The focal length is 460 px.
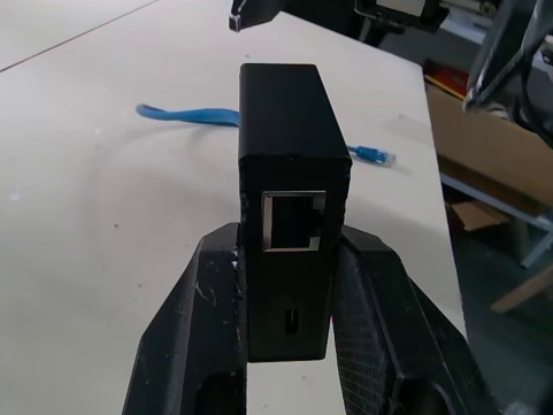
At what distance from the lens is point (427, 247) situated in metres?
0.33

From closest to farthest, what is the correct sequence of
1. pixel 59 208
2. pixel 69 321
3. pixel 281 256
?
pixel 281 256, pixel 69 321, pixel 59 208

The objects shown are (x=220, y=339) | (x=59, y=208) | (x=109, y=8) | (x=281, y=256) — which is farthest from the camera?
(x=109, y=8)

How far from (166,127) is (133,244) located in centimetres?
12.6

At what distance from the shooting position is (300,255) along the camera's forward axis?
0.296 ft

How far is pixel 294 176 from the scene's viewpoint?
0.08 metres

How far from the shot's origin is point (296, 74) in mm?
111

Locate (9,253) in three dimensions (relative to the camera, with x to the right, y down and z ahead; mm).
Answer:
(-128, 22, 206)

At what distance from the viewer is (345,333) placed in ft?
0.27

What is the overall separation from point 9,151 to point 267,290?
0.23 metres

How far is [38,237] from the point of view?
0.718ft

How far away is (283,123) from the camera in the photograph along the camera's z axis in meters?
0.09

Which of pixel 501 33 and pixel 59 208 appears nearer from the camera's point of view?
pixel 501 33

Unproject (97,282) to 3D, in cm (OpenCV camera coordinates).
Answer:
(-8.6, 3.6, 21.1)

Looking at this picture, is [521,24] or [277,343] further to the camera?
[521,24]

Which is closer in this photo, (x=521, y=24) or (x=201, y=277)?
(x=201, y=277)

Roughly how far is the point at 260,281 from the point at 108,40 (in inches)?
15.16

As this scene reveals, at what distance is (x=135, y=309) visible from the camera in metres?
0.20

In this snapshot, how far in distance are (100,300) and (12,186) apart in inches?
3.56

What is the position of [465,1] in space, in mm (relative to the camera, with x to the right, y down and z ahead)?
(68, -74, 165)

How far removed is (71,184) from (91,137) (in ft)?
0.17

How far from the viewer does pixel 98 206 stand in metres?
0.25

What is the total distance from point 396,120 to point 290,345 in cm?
42.5
